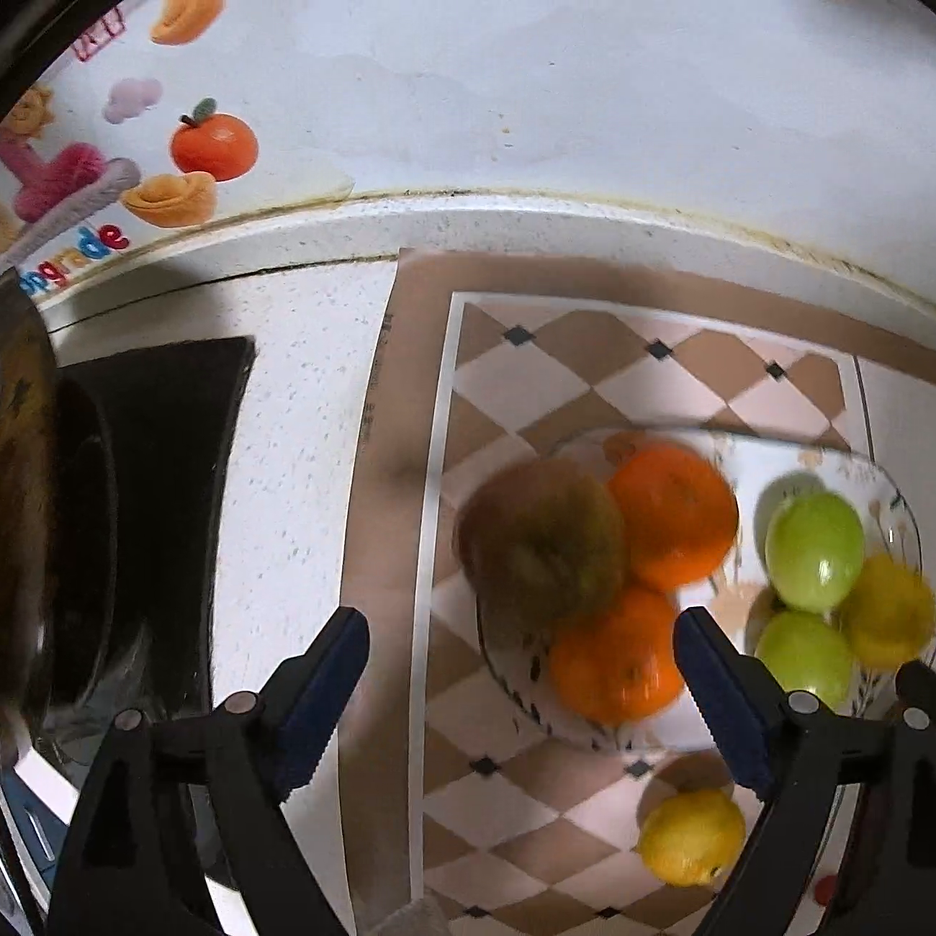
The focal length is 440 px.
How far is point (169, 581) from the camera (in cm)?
20.8
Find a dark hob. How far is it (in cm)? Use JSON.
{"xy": [171, 489], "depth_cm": 21.8}
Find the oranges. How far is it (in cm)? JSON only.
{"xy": [673, 515], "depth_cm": 16.6}
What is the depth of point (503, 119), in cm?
15.9
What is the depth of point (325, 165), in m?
0.182
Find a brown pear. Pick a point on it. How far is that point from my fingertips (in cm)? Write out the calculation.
Where the fingertips would meet: at (517, 602), depth: about 13.1 cm
Brown pear: at (541, 547), depth: about 13.7 cm
Ahead = object depth - fingertip depth = 13.7 - 13.1 = 0.6 cm
Right of the fingertips: about 0.8 cm
Down from the fingertips: about -1.6 cm
Distance = sqrt(ahead^2 + right^2 + down^2) = sqrt(0.6^2 + 0.8^2 + (-1.6)^2) = 1.9 cm
